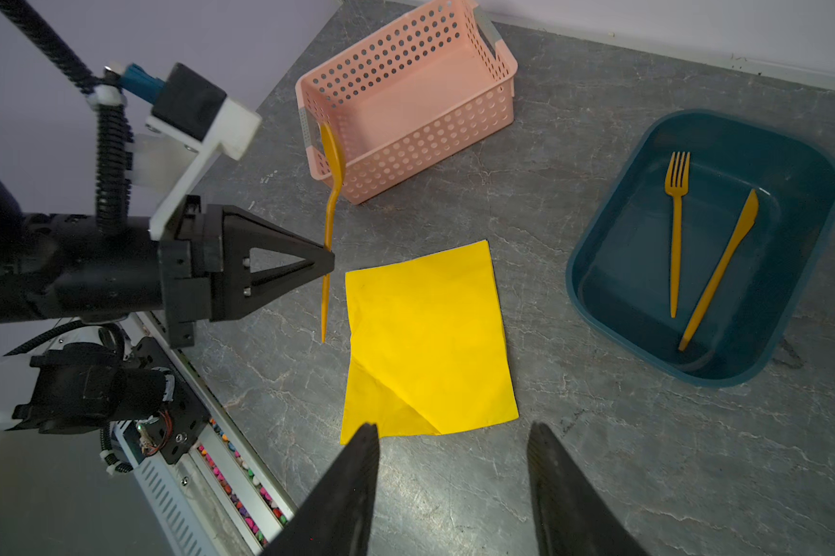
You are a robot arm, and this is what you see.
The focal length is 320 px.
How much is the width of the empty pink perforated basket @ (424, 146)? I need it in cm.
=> 29.9 centimeters.
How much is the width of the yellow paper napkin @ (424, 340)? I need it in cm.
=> 19.7 centimeters.
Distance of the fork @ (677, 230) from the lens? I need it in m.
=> 0.351 meters.
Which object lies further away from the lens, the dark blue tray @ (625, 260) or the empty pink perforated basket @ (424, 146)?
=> The empty pink perforated basket.
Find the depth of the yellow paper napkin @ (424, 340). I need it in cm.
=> 39.2 centimeters.
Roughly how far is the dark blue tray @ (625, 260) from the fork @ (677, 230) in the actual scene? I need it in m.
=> 0.061 meters.
